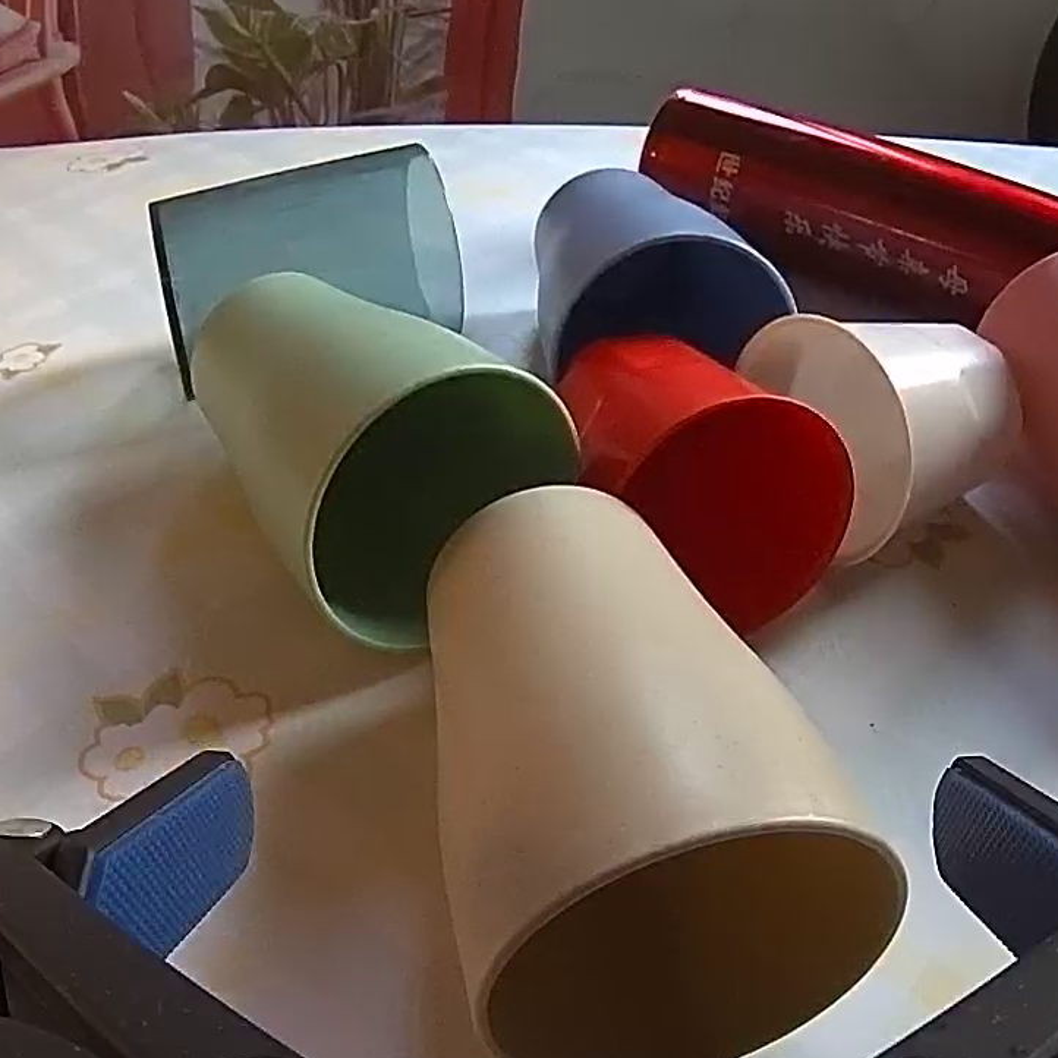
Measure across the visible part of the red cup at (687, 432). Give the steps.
Physical size: about 8.4 cm
Edges: (595, 341), (825, 569)
Size in pixels = sqrt((825 - 595)^2 + (569 - 341)^2) = 324 px
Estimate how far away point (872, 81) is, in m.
1.533
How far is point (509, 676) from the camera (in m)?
0.184
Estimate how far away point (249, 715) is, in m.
0.244
